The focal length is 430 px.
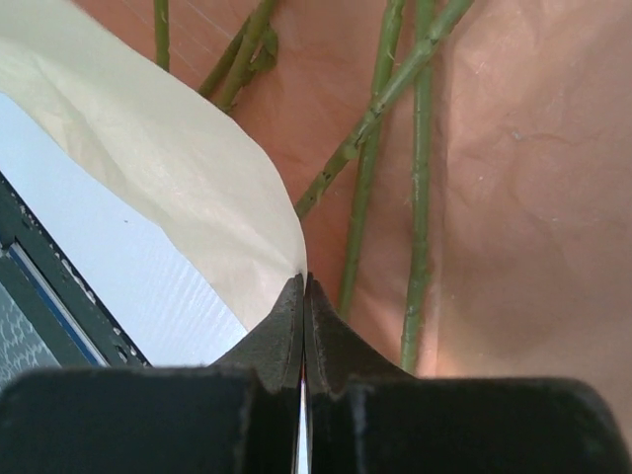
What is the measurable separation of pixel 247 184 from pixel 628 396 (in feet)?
0.42

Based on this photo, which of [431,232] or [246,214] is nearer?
[431,232]

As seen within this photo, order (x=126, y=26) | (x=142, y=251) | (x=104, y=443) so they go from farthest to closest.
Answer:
(x=142, y=251) → (x=126, y=26) → (x=104, y=443)

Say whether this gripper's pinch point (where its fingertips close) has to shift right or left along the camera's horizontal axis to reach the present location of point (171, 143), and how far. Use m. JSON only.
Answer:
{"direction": "left", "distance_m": 0.051}

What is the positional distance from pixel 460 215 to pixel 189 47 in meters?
0.12

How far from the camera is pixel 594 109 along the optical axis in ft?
0.32

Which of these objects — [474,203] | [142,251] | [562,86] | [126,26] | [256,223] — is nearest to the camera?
[562,86]

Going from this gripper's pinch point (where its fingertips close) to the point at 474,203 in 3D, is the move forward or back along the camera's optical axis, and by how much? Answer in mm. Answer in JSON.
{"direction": "back", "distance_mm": 28}

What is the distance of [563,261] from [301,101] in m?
0.09

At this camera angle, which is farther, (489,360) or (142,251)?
(142,251)

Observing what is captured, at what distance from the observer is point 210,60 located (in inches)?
6.23

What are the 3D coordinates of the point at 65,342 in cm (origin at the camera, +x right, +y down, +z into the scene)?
(-19.8, 8.3, 33.0)

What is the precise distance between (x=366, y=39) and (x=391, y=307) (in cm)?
8.7

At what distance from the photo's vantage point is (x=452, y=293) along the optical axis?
0.14m

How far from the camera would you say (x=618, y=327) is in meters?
0.11

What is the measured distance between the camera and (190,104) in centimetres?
15.2

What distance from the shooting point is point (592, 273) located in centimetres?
11.1

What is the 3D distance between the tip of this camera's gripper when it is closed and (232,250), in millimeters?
36

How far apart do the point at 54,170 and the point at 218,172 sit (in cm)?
16.0

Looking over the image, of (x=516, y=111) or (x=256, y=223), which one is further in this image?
(x=256, y=223)

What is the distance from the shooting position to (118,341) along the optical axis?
28.4 centimetres

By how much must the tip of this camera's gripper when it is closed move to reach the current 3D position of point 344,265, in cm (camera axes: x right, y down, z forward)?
(1.4, -0.7, 0.4)

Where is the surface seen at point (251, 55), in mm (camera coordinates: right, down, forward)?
(-22, -62, 145)

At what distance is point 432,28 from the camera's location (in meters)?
0.11

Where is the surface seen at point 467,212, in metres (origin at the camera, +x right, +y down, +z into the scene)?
(0.044, -0.007, 0.123)

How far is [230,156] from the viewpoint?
0.15 metres

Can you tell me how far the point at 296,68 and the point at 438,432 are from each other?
128 millimetres
